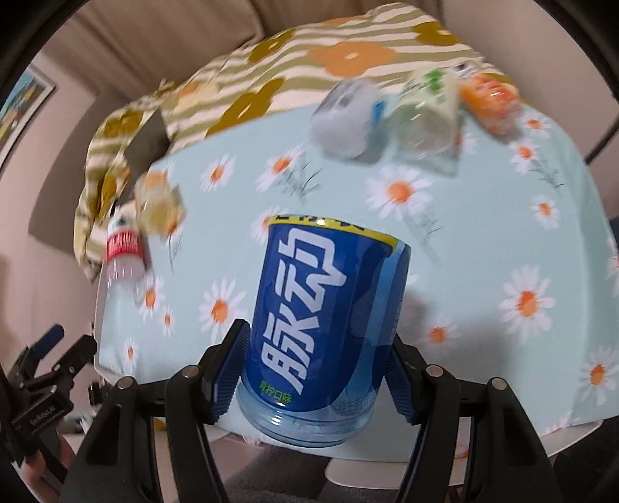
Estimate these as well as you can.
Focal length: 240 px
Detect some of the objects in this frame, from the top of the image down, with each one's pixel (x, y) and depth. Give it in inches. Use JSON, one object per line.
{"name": "translucent white plastic bottle", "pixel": [342, 125], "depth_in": 7.2}
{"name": "translucent white plastic bottle", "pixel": [125, 260], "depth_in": 9.7}

